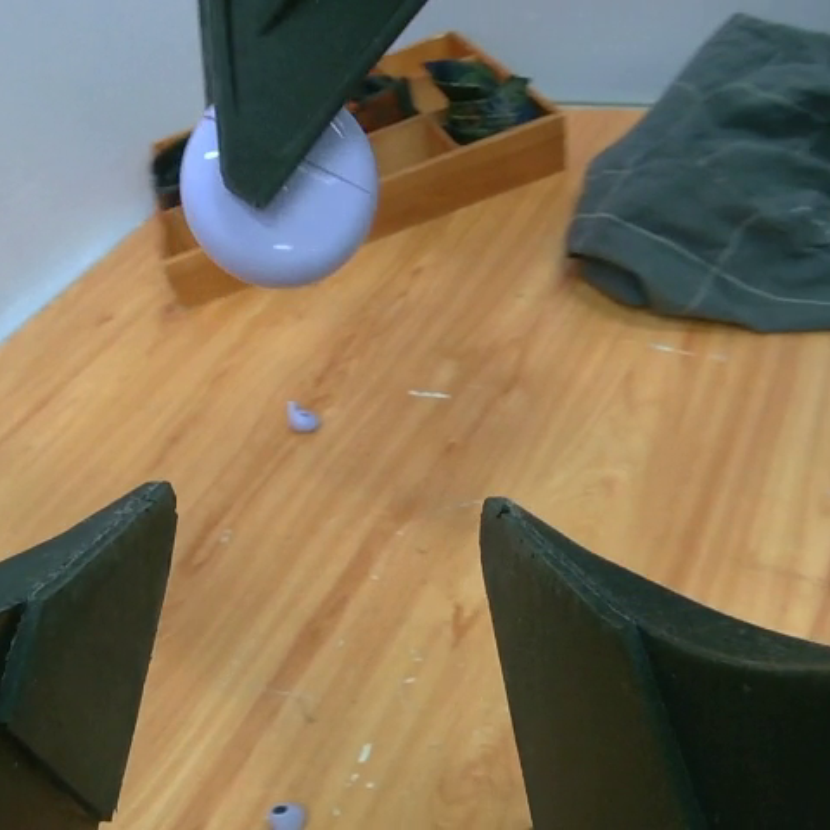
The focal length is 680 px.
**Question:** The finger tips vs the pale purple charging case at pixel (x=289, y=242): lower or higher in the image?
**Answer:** Lower

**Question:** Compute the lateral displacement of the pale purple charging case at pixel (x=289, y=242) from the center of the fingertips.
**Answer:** 0.9 cm to the left

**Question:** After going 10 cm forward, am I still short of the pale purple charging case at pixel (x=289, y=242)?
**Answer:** No

